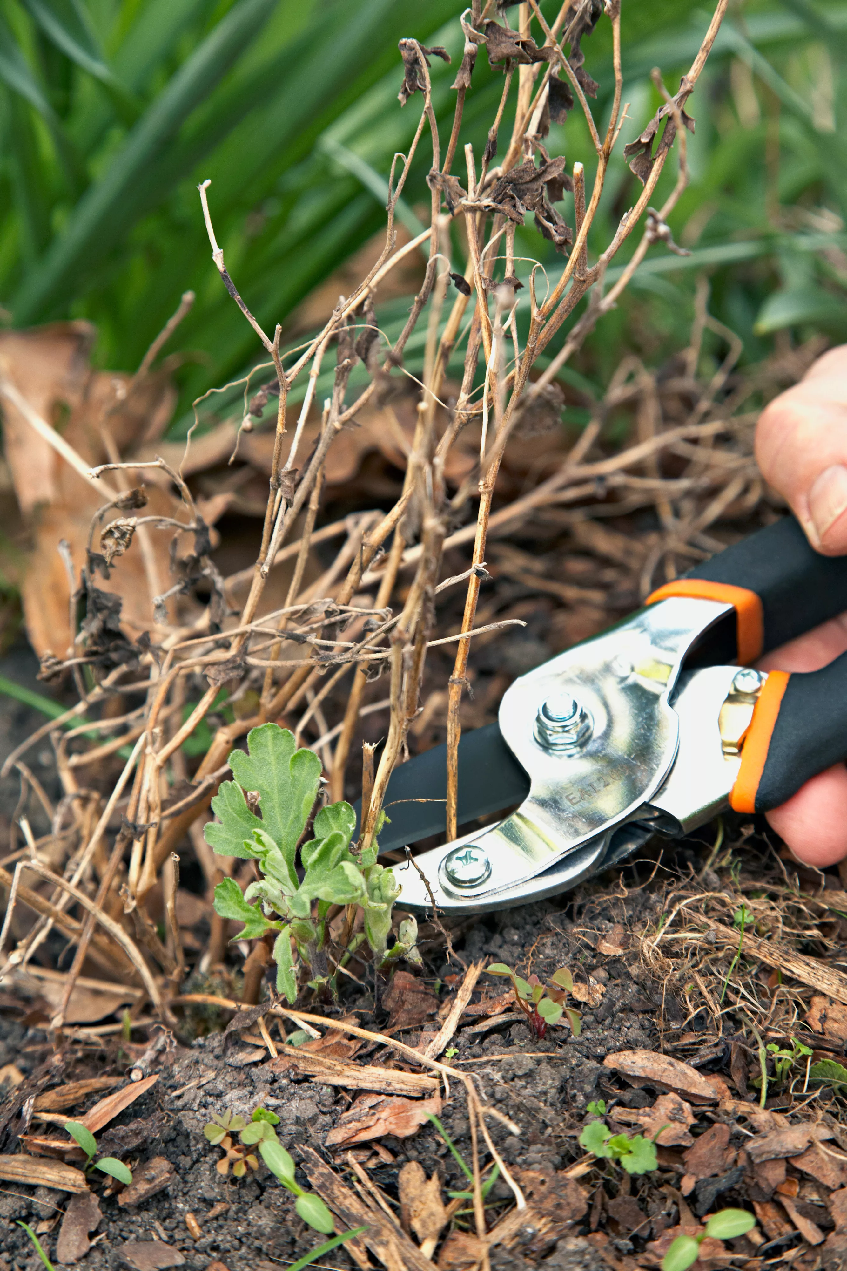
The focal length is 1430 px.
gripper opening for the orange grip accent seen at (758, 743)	0.5cm
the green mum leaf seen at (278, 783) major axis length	3.2cm
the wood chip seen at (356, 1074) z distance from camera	27.8cm
